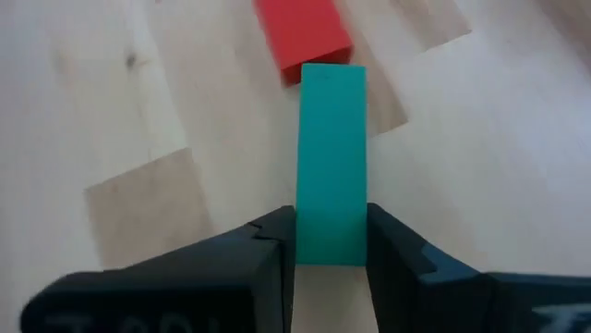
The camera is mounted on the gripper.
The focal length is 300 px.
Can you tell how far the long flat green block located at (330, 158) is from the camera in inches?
3.8
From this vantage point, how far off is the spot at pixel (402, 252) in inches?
2.8
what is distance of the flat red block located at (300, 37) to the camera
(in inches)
4.5
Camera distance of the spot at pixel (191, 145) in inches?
4.8
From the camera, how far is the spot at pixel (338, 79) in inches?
4.0
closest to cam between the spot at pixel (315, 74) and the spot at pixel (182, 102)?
spot at pixel (315, 74)
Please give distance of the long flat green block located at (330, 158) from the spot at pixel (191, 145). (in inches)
2.4
